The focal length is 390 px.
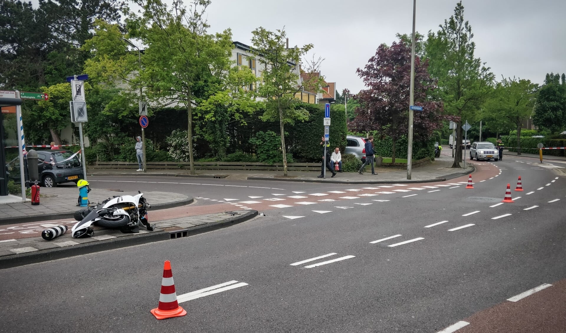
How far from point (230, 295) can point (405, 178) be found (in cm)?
1670

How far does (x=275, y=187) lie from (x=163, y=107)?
12200mm

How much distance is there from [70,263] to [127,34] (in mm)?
20190

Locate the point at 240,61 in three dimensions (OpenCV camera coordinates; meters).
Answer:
(-4.52, -11.14, 41.28)

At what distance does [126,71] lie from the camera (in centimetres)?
2345

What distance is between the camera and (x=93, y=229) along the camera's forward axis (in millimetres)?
7633

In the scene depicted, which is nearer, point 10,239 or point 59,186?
point 10,239

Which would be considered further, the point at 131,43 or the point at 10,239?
the point at 131,43

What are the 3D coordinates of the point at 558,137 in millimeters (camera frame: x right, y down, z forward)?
(31392, -3344, 44531)

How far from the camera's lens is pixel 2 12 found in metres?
36.2

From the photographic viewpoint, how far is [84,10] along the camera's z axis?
3741 centimetres

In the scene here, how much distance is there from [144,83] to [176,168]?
5949 mm

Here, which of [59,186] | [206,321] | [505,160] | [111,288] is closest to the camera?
[206,321]

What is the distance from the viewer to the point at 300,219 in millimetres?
9555

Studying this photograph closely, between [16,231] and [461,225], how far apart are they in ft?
30.8

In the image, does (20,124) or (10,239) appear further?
(20,124)

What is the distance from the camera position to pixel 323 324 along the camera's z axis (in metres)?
3.80

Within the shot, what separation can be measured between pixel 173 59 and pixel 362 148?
12.6 meters

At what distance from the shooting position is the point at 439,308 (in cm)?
418

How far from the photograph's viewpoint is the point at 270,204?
1209cm

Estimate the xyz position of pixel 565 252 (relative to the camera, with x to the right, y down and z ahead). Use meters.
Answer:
(4.64, 1.41, 6.43)

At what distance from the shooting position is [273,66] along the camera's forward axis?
19375mm

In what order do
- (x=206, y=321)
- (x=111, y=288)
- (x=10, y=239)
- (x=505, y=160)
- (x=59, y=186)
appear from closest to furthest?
(x=206, y=321) < (x=111, y=288) < (x=10, y=239) < (x=59, y=186) < (x=505, y=160)
